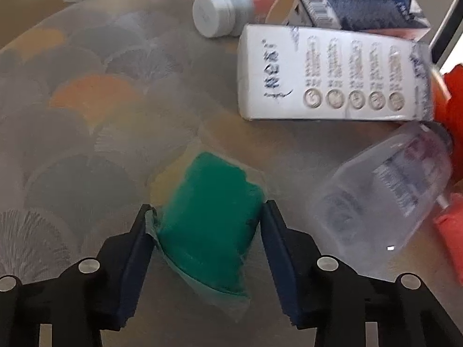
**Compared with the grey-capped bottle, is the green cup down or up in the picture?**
down

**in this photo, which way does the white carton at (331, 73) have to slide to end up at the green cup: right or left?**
left

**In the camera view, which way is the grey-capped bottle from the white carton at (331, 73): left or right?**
left

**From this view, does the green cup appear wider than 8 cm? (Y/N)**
N

